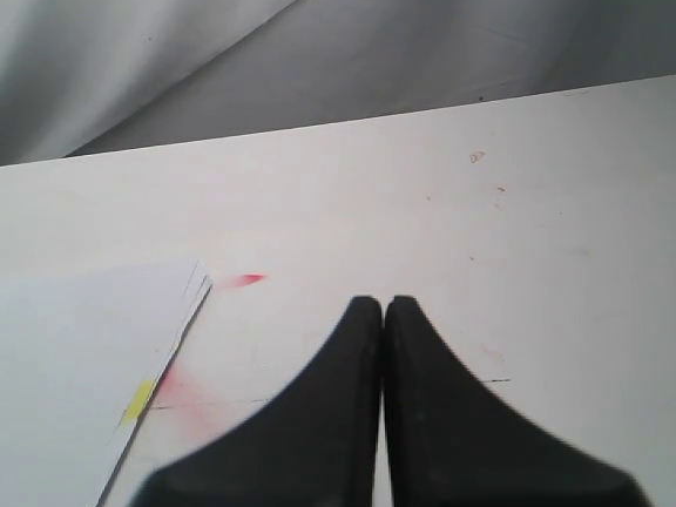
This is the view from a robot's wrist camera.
Compared with the jaws, is the paper near [89, 342] on the left or the right? Answer: The answer is left.
If we only count the gripper's forward direction, how far is the paper near [89, 342] from the fingertips? A rough figure will do. Answer: 26 centimeters ahead.
